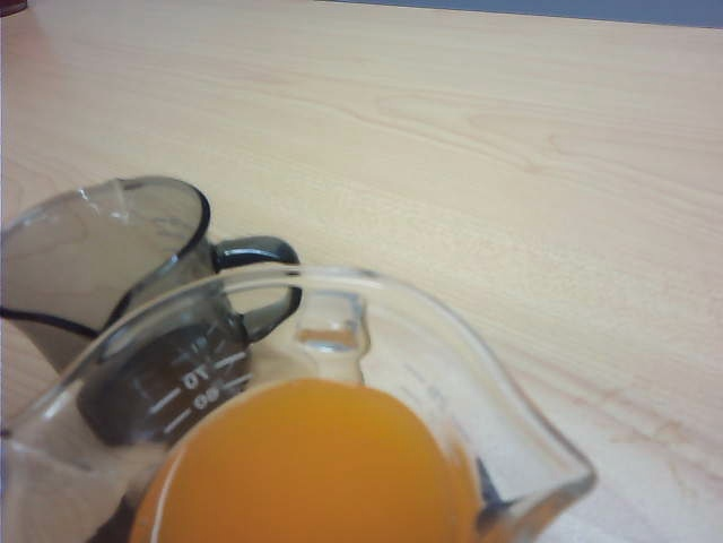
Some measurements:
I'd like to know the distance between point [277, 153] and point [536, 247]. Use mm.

157 millimeters

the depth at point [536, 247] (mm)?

208 millimeters

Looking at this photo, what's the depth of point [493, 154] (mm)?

266 millimeters

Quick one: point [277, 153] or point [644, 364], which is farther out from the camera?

point [277, 153]

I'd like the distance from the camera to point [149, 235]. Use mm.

160 millimeters

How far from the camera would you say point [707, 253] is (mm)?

194 millimeters

